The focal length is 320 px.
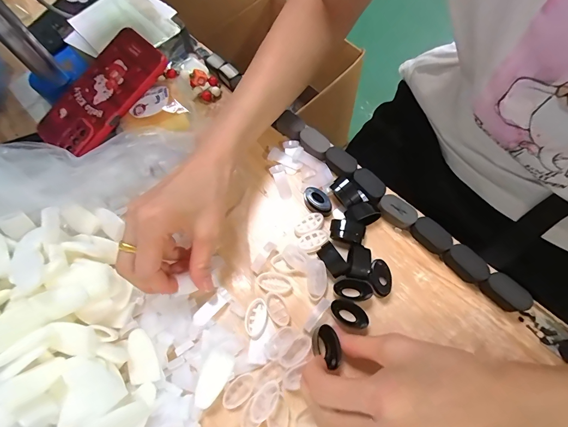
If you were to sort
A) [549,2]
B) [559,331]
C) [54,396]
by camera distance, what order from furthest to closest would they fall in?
1. [559,331]
2. [54,396]
3. [549,2]

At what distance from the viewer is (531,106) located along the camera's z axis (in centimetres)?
22.7

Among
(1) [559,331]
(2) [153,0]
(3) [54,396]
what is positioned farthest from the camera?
(2) [153,0]

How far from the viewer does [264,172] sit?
359mm

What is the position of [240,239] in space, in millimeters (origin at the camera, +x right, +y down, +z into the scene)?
(-45, 27, 326)

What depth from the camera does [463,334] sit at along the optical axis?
28.1 centimetres

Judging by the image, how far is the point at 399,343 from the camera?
0.783 ft

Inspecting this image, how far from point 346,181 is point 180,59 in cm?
28.1

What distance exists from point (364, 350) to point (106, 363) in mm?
205

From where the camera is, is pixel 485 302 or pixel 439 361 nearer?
pixel 439 361

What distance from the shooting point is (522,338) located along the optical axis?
0.28 meters

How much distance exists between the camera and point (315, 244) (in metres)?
0.31

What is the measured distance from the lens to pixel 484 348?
0.28 meters

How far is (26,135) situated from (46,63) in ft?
0.31

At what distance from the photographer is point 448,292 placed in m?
0.29

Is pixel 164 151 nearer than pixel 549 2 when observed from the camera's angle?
No

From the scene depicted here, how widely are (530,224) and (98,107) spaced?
48.1 cm

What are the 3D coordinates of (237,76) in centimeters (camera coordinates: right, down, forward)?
(-5.6, -16.5, 38.6)

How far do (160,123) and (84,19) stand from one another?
0.668ft

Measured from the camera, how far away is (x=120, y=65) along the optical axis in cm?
35.9

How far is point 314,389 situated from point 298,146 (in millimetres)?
244

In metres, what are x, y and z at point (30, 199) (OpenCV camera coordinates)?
(-0.232, -0.013, 0.291)

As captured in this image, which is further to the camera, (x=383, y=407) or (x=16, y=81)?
(x=16, y=81)
